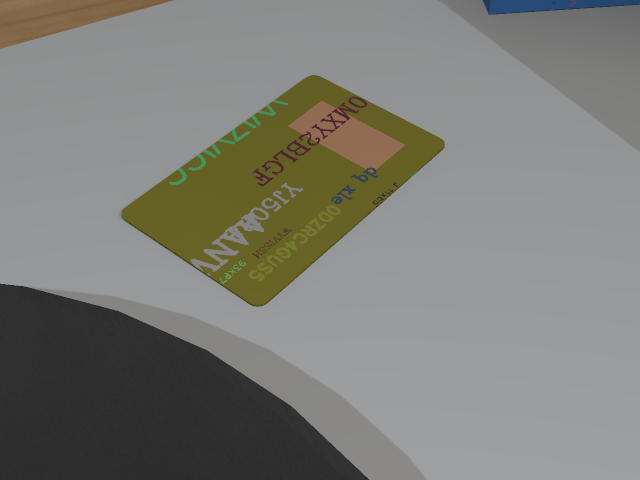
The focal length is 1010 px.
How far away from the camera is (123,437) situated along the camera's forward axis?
20.4 centimetres

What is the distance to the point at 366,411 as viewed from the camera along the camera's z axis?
0.24 meters

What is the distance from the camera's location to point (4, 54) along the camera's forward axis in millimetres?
336

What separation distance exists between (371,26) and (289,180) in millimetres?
84

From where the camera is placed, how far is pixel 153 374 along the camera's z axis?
0.20 meters

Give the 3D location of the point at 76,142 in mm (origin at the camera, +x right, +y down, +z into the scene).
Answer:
(-74, -30, 306)

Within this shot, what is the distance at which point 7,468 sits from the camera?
21.5 cm

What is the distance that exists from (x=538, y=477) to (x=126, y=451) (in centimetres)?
9.2

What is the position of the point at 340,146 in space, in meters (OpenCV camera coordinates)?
(0.006, -0.028, 0.304)

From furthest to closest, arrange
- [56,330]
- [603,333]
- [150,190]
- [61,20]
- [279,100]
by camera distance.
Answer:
[61,20]
[279,100]
[150,190]
[603,333]
[56,330]

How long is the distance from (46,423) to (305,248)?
0.09 m

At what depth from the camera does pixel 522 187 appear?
0.963ft

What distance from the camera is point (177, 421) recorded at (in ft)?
0.65

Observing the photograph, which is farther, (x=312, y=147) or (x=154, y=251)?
(x=312, y=147)

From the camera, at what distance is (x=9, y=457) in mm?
214

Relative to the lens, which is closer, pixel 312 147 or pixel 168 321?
pixel 168 321

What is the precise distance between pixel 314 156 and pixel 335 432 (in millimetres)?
96

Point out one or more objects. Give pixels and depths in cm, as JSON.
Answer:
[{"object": "card", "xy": [282, 187], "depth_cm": 29.1}]
